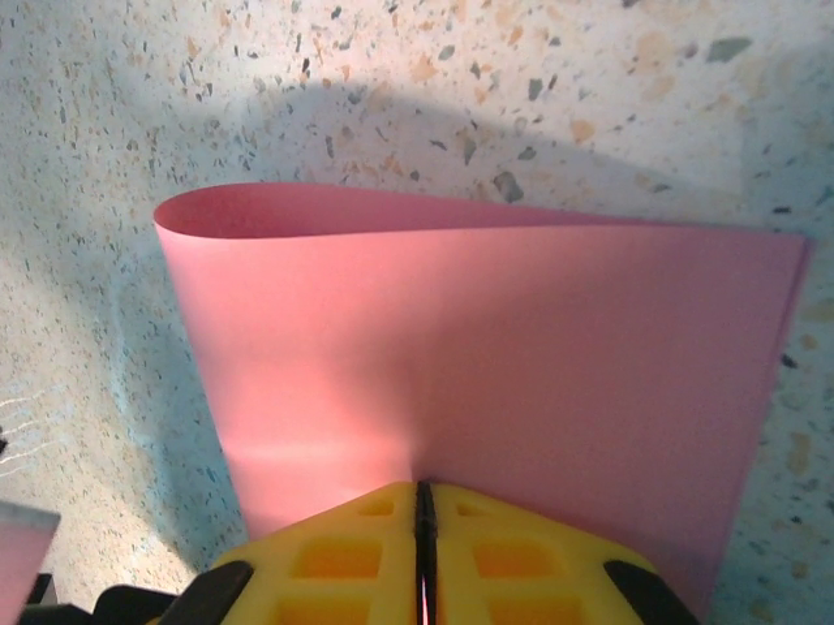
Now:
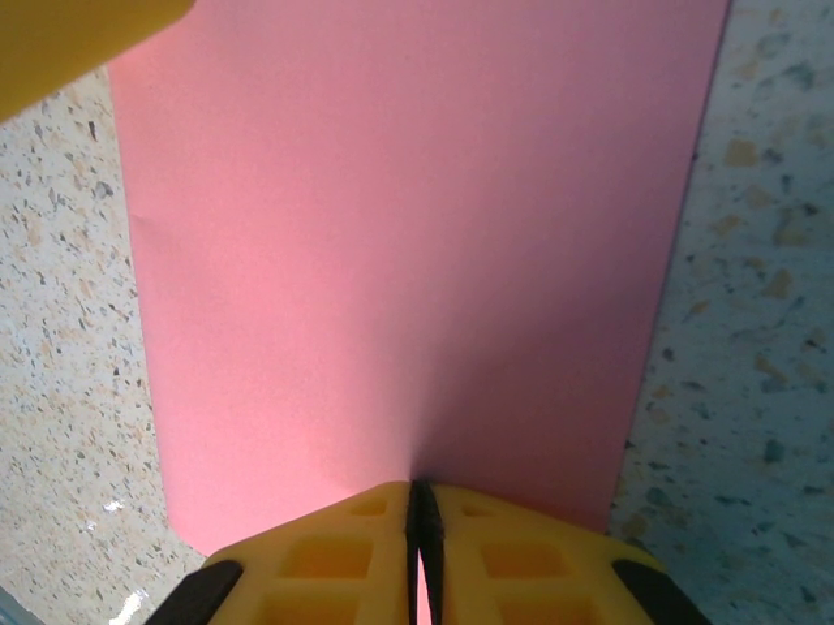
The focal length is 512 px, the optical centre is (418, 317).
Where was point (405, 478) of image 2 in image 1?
moved
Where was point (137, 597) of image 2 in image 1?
out of view
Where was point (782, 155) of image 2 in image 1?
out of view
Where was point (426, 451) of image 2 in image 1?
moved
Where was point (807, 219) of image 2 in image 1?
out of view
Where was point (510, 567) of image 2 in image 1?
on the gripper
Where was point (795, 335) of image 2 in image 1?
out of view
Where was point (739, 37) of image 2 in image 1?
out of view
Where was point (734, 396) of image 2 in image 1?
out of view
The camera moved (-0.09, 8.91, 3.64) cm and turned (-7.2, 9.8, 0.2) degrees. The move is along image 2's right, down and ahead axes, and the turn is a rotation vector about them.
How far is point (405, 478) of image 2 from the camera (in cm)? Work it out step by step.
Match in image 1: it moved, so can't triangulate
Estimated depth ~ 9.3 cm
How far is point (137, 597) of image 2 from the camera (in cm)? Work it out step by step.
Match in image 1: out of view, so can't triangulate
Estimated depth ~ 17.6 cm
